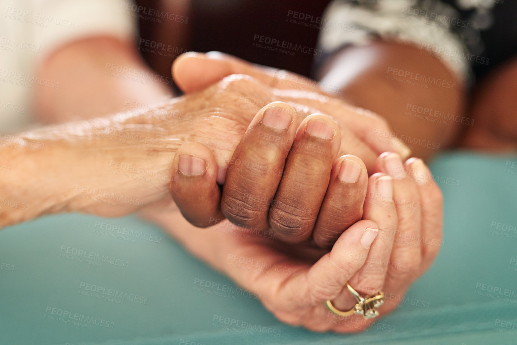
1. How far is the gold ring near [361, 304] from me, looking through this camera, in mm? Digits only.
182
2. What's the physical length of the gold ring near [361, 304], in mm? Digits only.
20
